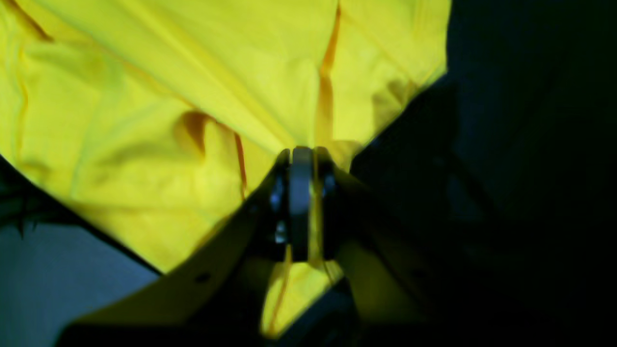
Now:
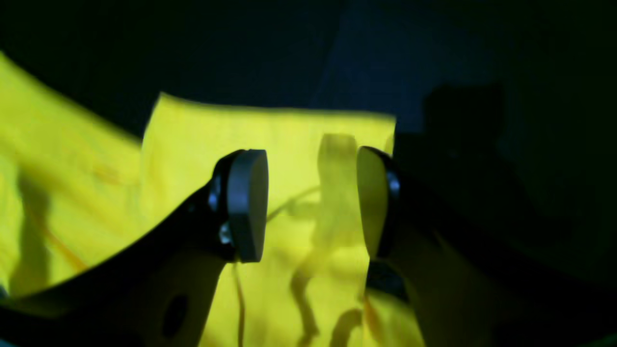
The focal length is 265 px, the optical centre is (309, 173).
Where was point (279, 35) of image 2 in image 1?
out of view
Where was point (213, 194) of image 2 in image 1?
on the gripper
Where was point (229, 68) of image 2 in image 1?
out of view
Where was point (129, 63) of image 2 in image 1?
out of view
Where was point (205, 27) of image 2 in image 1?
out of view
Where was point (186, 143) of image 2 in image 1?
out of view
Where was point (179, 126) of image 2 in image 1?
out of view
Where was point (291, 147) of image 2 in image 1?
out of view
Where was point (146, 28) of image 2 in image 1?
out of view
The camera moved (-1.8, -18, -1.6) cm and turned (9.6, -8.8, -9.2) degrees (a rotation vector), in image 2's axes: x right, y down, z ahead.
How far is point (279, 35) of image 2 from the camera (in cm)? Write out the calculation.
Match in image 1: out of view, so can't triangulate
Depth by eye ≈ 20.1 cm
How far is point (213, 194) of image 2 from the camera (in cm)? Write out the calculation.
Match in image 1: it moves with the camera, so can't triangulate
Depth by eye ≈ 7.7 cm
